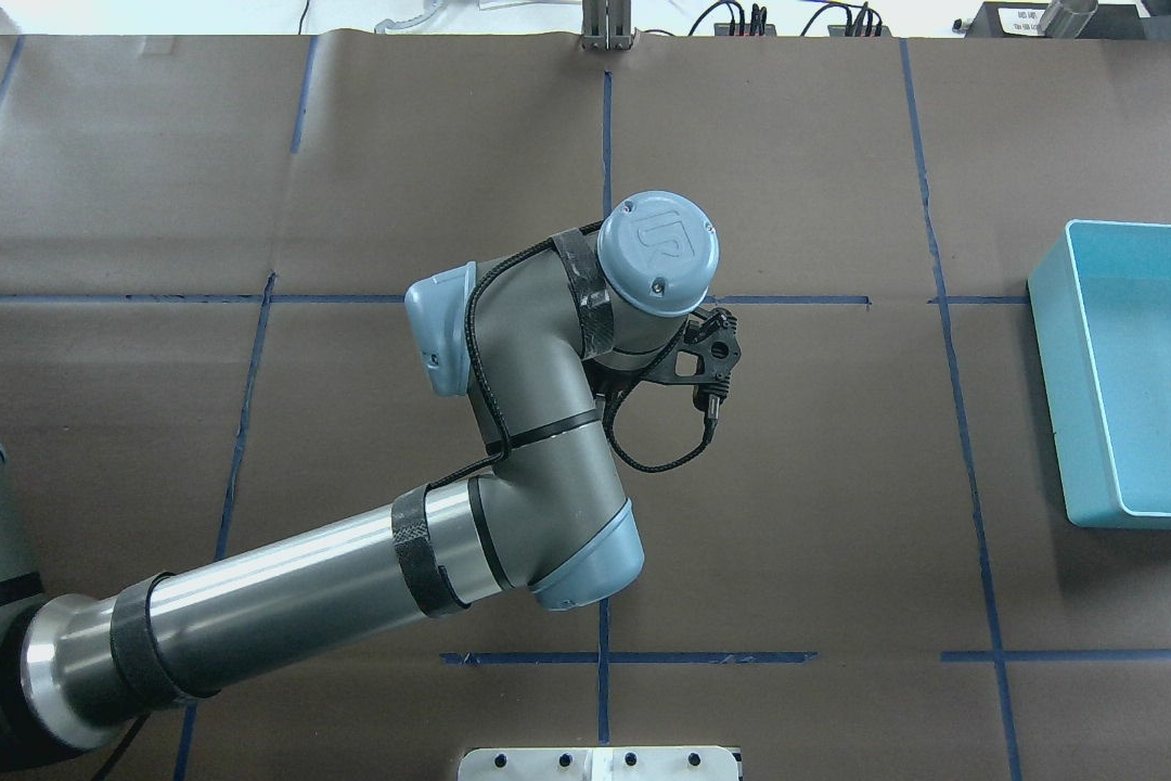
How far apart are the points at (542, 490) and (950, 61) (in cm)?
91.4
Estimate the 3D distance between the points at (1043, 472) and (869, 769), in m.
0.367
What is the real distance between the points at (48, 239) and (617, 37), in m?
0.753
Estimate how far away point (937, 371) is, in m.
0.865
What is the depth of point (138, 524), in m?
0.798
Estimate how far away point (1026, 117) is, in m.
0.991
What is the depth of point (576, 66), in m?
1.023
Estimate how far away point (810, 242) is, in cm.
93.1
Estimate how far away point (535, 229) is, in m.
0.932
